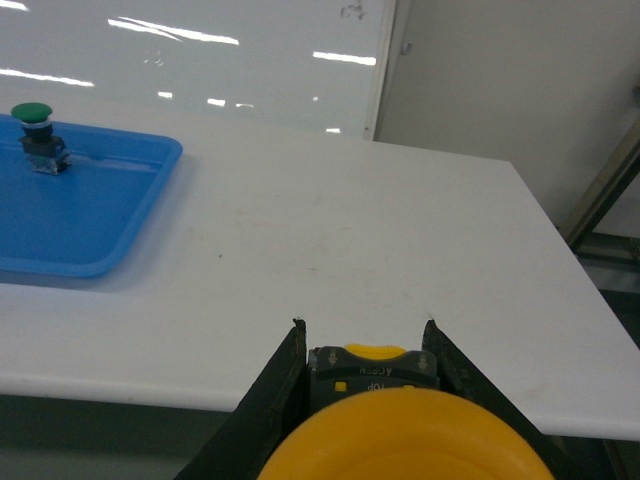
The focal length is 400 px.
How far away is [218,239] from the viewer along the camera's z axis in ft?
1.497

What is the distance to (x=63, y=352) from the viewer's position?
1.077ft

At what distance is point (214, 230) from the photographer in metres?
0.465

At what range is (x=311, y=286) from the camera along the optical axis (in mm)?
427

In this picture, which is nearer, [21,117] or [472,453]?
[472,453]

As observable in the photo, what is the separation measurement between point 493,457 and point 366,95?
709mm

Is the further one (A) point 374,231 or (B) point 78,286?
(A) point 374,231

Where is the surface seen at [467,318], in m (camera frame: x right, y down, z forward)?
(0.149, 0.073, 0.432)

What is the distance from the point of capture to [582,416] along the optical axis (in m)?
0.365

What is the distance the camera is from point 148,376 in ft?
1.066

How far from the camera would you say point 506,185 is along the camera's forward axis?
66.9 centimetres

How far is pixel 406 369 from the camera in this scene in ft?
0.286

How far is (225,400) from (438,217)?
0.377 m

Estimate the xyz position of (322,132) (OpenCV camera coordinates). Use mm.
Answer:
(-10, -210, 716)

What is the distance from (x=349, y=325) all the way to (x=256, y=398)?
0.330m

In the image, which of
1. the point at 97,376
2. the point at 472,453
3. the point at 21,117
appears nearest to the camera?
the point at 472,453

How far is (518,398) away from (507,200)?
0.359 meters

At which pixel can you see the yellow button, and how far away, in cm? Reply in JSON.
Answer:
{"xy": [405, 440], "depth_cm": 6.1}
